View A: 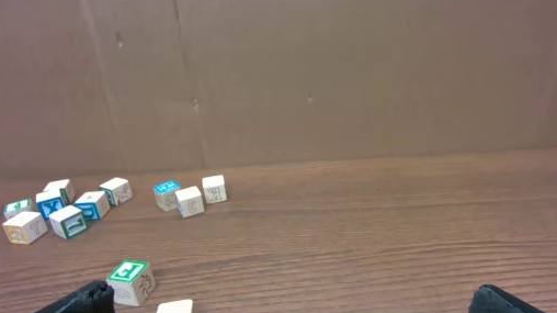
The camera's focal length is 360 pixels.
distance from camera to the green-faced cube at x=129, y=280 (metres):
0.341
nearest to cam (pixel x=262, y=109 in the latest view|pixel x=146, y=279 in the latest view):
pixel x=146, y=279 in the latest view
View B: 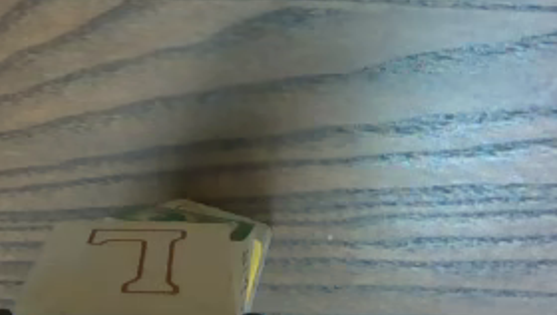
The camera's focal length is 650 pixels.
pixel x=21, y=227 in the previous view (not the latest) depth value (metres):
0.462
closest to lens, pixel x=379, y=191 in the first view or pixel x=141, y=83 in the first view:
pixel x=379, y=191 in the first view
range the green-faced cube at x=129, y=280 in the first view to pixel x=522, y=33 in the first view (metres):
0.630
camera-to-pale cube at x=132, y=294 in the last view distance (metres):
0.086
